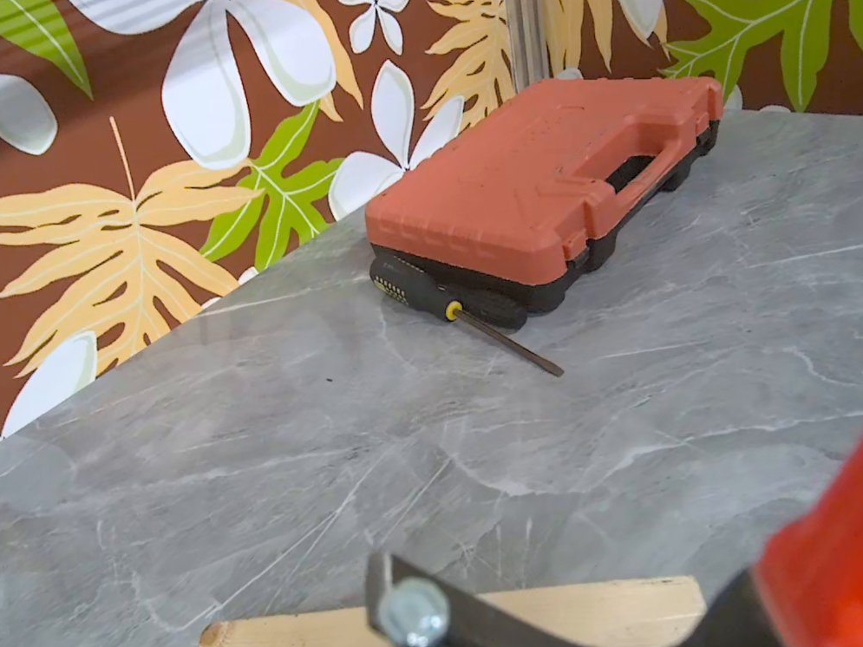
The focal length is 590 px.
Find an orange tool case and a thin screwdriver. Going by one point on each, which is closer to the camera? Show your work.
Orange tool case: pixel (507, 215), depth ≈ 41.3 cm
Thin screwdriver: pixel (403, 280), depth ≈ 45.5 cm
Depths: 41.3 < 45.5
Closer to the camera: orange tool case
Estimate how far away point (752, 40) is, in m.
0.587
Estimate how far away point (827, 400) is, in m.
0.302
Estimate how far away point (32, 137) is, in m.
0.457
